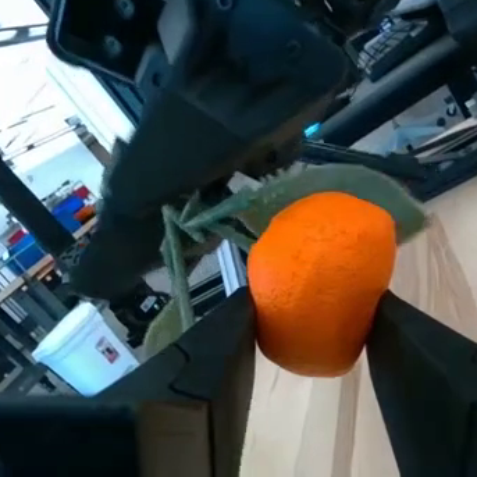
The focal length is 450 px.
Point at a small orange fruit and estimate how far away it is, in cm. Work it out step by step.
Location: (321, 253)
Edge pixels: (279, 365), (349, 195)
Apparent span = √((349 - 279)² + (365 - 195)²) = 184 px
Actual span ≈ 4.1 cm
Depth = focal length · actual span / apparent span = 450 · 4.1 / 184 = 10.0 cm
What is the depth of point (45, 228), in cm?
63.6
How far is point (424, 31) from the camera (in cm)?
82.4
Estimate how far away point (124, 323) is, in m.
0.671
